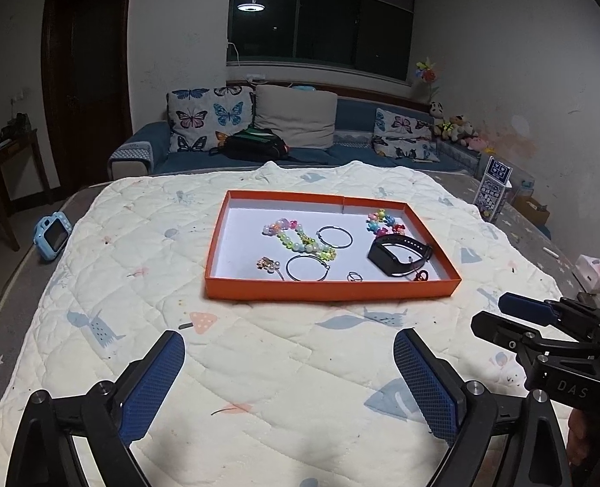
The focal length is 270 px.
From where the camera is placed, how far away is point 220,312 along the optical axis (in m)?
0.248

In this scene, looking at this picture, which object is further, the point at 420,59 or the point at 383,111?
the point at 420,59

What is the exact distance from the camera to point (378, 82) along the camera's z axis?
8.031ft

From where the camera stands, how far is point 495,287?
31.2cm

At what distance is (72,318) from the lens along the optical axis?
0.205 metres

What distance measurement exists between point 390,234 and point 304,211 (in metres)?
0.139

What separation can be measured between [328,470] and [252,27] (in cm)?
290.1

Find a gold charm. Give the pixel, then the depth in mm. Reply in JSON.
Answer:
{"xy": [268, 262], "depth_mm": 312}

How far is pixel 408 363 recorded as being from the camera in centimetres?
9.0

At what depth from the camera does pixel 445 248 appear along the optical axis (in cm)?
38.2

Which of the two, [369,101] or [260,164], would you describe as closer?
[260,164]

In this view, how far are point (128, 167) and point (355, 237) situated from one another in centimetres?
126.3

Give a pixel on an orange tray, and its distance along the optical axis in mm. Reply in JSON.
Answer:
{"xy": [331, 291], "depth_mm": 265}

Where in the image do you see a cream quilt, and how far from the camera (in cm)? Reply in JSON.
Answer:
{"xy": [244, 365], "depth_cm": 20.6}

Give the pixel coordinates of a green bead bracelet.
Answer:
(303, 242)

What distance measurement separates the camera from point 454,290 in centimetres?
30.8

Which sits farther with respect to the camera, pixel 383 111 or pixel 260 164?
pixel 383 111

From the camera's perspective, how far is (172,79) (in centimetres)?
155.3

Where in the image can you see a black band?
[399, 253]

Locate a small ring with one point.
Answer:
(355, 275)

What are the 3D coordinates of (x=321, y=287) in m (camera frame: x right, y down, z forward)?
(0.021, 0.043, 0.260)

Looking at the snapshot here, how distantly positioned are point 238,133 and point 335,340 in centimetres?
164.4

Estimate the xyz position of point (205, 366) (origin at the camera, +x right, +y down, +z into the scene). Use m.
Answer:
(-0.080, 0.105, 0.201)
